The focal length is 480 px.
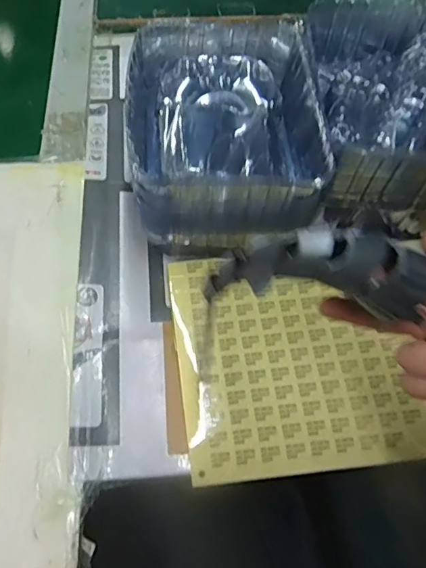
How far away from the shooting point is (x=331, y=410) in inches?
16.25

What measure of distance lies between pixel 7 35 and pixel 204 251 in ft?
6.915

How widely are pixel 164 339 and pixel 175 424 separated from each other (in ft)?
0.246

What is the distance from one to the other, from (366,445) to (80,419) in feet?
0.758

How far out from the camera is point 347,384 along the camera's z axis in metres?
0.423

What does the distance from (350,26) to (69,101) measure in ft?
1.101

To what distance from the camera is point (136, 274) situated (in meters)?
0.464

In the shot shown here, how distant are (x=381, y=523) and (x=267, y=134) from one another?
1.323 ft

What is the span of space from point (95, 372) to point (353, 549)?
31.2 cm

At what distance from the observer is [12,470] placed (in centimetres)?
36.9

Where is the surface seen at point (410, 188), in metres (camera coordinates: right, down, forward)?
(0.174, -0.087, 0.438)

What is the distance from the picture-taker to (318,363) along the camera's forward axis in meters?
0.427

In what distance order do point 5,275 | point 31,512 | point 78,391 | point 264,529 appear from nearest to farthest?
point 31,512, point 78,391, point 5,275, point 264,529

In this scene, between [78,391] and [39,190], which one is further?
[39,190]

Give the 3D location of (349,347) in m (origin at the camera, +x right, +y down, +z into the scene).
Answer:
(0.117, 0.054, 0.435)

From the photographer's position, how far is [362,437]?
0.408 meters

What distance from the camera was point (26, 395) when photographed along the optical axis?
0.397m

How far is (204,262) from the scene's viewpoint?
17.85 inches

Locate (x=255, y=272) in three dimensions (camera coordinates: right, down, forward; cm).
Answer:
(2.4, -0.8, 27.8)

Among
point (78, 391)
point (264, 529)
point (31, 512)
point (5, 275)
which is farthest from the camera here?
point (264, 529)

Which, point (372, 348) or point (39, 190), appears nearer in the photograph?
point (372, 348)

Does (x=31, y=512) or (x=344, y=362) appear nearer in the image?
(x=31, y=512)

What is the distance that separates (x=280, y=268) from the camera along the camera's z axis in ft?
0.906
